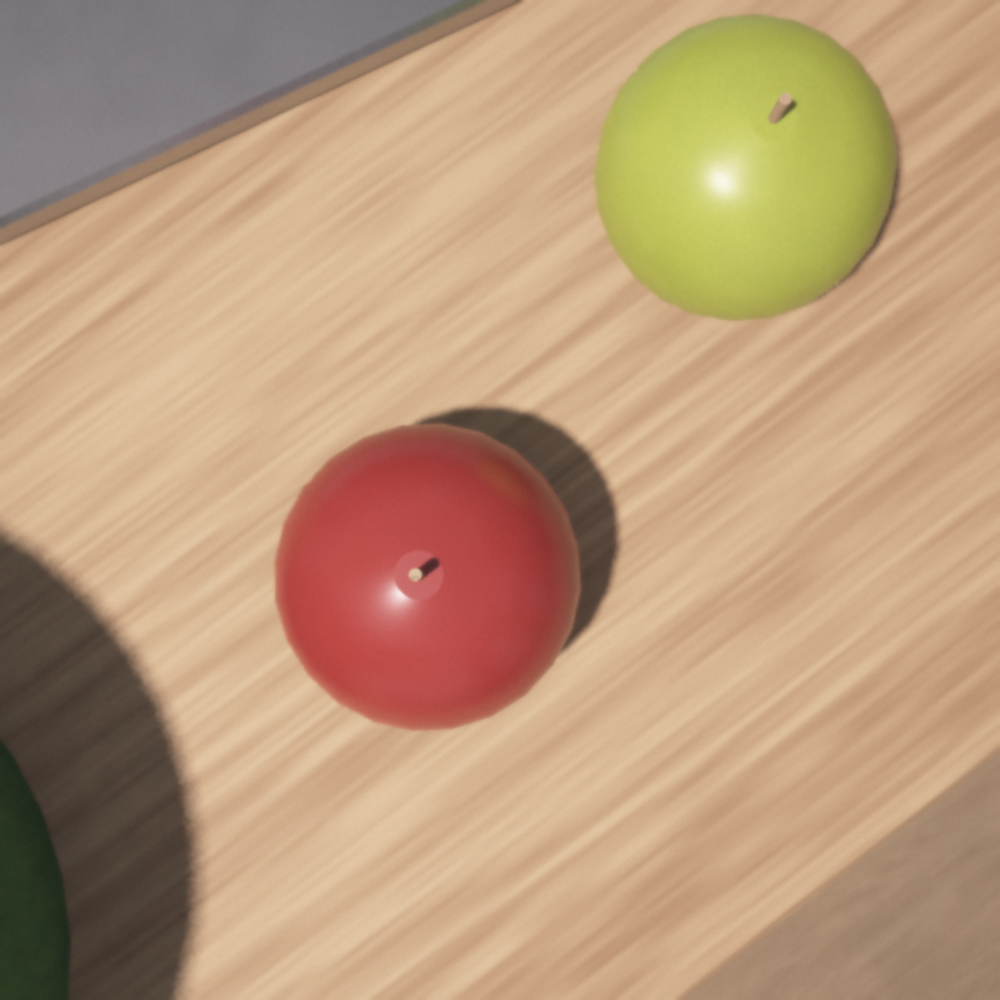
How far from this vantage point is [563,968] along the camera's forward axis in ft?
0.99

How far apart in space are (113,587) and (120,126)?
0.12 m

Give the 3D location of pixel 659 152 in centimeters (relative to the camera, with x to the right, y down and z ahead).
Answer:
(3.6, -7.7, 25.6)

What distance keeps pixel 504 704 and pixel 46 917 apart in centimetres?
13.1

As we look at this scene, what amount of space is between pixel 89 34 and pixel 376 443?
14.5cm

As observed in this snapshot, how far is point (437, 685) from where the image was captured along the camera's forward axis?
247 millimetres

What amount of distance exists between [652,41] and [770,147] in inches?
3.46

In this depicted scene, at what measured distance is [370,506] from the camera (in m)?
0.25

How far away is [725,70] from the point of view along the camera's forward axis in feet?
0.83

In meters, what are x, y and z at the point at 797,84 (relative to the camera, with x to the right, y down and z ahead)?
(0.065, -0.091, 0.251)

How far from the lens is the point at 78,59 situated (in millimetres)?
306

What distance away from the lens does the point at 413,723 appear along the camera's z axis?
258 millimetres

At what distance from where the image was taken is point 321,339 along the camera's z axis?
1.027ft

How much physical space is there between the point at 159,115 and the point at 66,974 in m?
0.23

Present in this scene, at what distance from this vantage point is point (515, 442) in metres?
0.31

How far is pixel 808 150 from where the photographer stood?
0.820 ft

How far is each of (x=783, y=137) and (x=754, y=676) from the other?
0.14 metres

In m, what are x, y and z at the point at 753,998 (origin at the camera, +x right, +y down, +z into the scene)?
(0.196, 0.386, 0.890)
